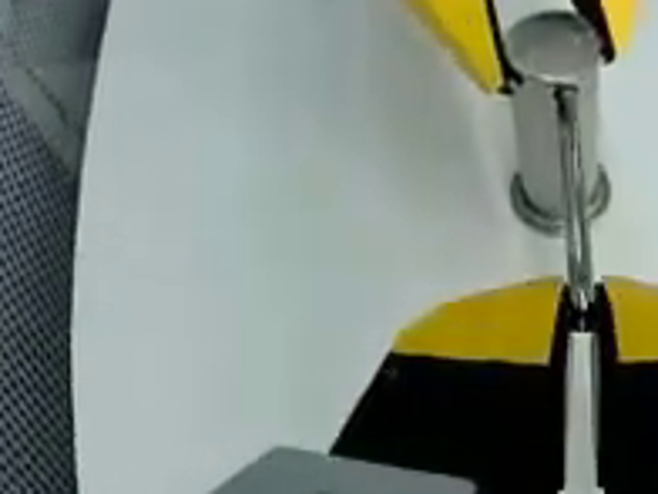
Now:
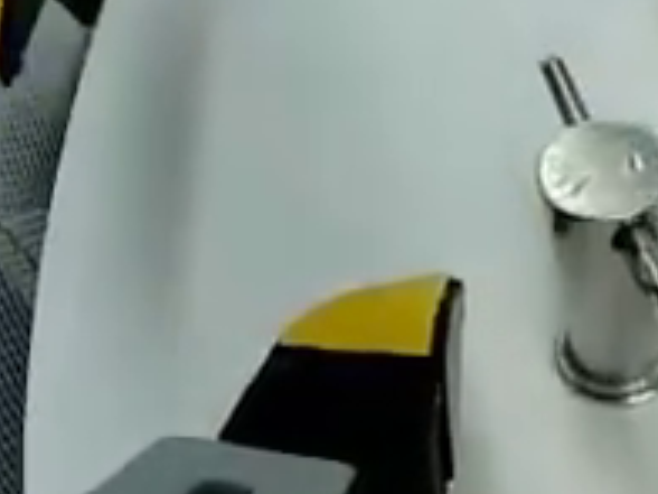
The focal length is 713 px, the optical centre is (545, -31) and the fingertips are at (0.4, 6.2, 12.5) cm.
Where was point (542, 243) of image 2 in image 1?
[500, 97]
